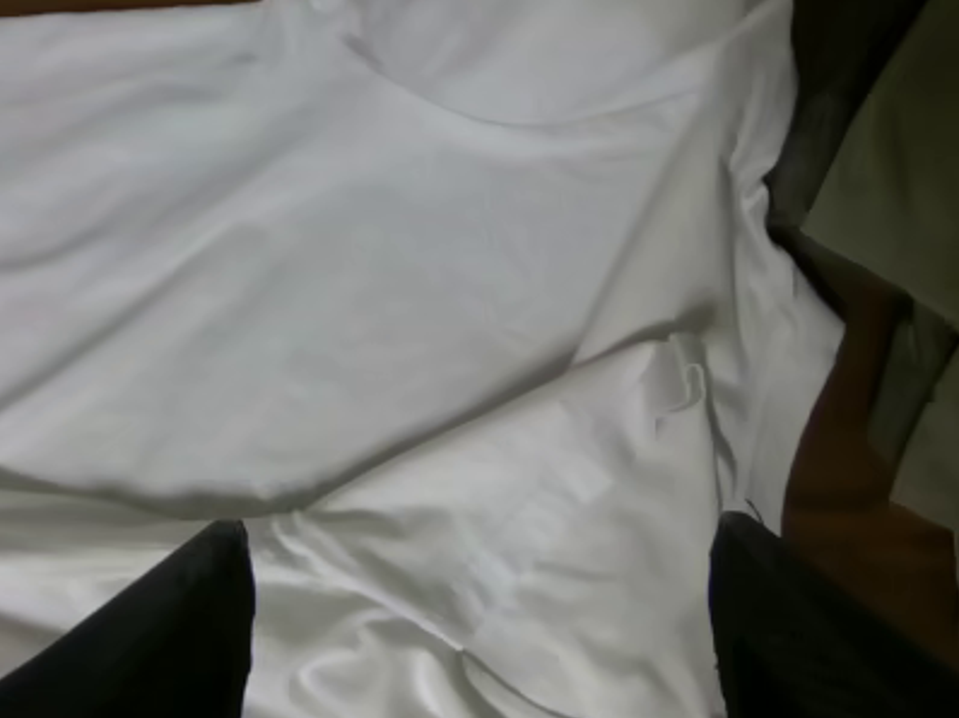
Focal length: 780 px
Gripper needs to go left or right to reach the white fabric at pixel (174, 268)?
Left

How far to go forward till I'm level with the white fabric at pixel (174, 268)? Round it.
23 cm

